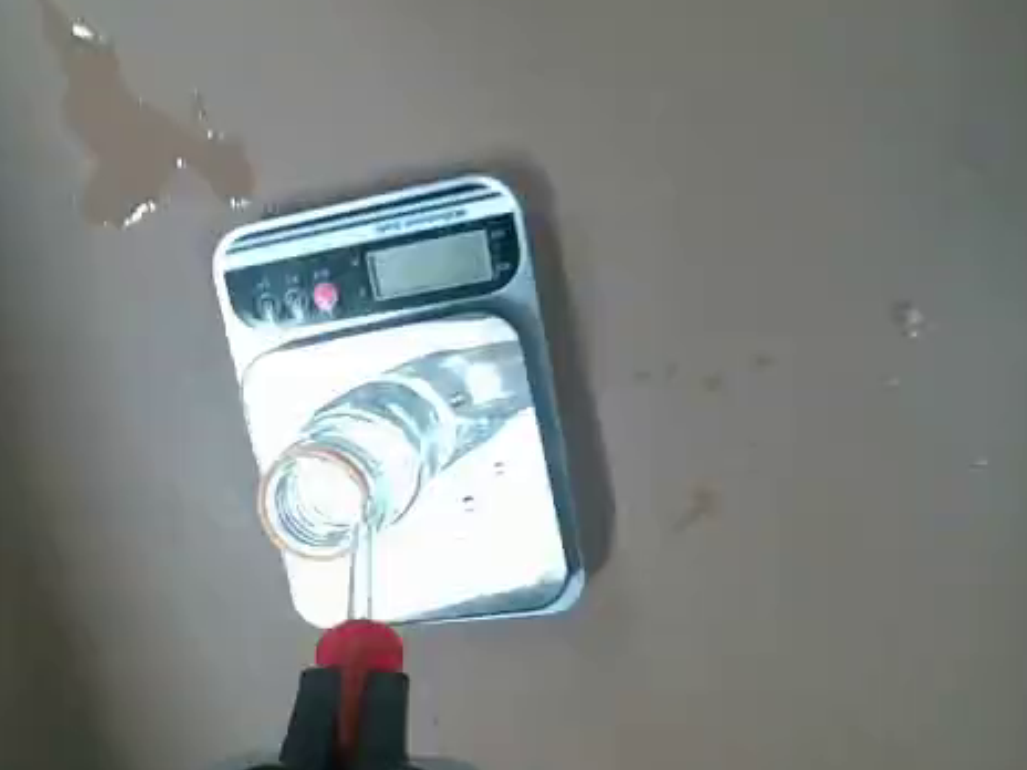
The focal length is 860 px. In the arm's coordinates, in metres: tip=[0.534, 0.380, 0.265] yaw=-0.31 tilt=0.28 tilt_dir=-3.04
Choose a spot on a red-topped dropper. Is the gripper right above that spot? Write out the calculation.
Red-topped dropper: pixel (353, 651)
Spot straight below the gripper: (521, 419)
Gap right in the picture ≈ -0.003 m
Gap up in the picture ≈ 0.009 m (measured in the arm's xy plane; from this camera angle, the point appears below the landing spot)
Picture right, in the arm's axes = (cos(yaw), sin(yaw)) = (cos(-0.31), sin(-0.31)) = (0.952, -0.305)
Picture up, in the arm's axes = (-sin(yaw), cos(yaw)) = (0.305, 0.952)
Move = gap right × picture right + gap up × picture up = -0.003 × (0.952, -0.305) + 0.009 × (0.305, 0.952) = (0.000, 0.009) m
Goal = tip + move = (0.534, 0.380) + (0.000, 0.009) = (0.534, 0.389) m
Length of the move = √(0.000² + 0.009²) = 0.009 m
Lined up (within 0.02 m)? 0.009 < 0.02, so yes
